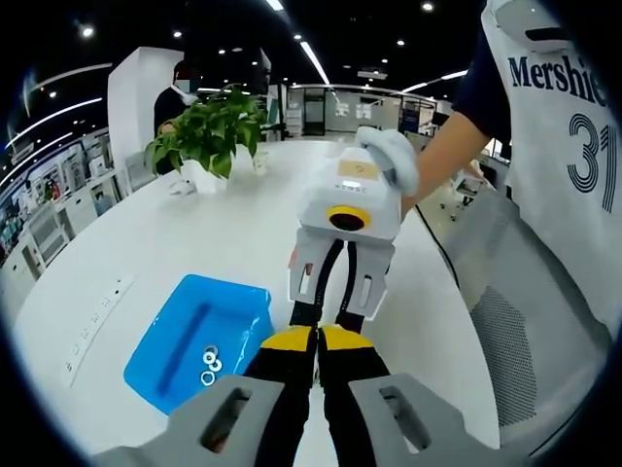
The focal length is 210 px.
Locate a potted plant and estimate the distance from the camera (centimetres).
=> x=209, y=136, 46.2 cm
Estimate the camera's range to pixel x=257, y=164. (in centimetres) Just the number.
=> 73.3
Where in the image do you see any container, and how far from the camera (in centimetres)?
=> x=195, y=336, 20.6 cm
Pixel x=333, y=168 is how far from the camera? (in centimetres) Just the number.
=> 13.0
